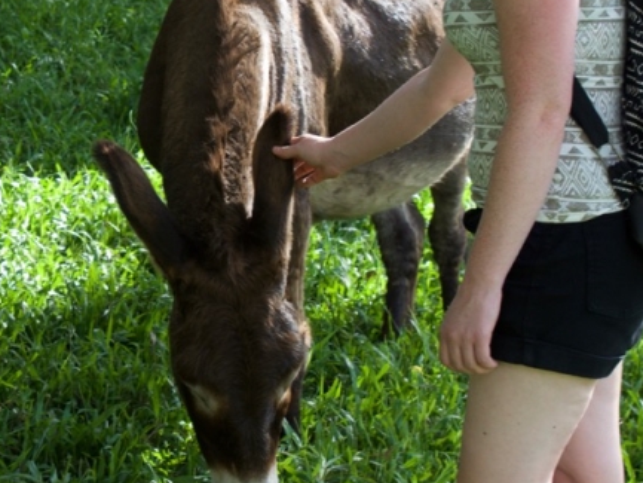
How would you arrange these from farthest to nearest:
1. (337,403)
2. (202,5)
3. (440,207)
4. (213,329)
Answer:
(440,207)
(337,403)
(202,5)
(213,329)

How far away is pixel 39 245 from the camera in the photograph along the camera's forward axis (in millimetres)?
4948

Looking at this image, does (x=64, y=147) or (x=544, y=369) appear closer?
(x=544, y=369)

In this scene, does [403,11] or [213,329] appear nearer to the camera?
[213,329]

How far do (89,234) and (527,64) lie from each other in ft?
10.5

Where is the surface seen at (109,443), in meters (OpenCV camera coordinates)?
(-0.67, 0.64, 3.87)

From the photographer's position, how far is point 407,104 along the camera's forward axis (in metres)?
2.94

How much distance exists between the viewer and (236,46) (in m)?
3.43

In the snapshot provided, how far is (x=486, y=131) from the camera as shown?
2632 mm

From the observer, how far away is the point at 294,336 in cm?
307

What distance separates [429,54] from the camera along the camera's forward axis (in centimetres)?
472

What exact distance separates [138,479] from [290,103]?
1234 millimetres

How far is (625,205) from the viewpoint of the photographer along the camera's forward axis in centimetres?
255

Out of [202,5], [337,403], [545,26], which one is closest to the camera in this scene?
[545,26]

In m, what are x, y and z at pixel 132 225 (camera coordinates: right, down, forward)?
(-0.47, -0.04, 2.99)

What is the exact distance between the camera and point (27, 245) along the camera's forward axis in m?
4.94

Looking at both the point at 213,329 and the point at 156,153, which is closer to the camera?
the point at 213,329

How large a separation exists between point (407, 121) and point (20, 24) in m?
4.82

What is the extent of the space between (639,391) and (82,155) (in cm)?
279

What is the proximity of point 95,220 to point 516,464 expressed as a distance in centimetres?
305

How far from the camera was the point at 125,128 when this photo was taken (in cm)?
620

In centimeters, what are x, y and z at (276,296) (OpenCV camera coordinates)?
(-11, 14, 307)

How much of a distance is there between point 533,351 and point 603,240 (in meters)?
0.26
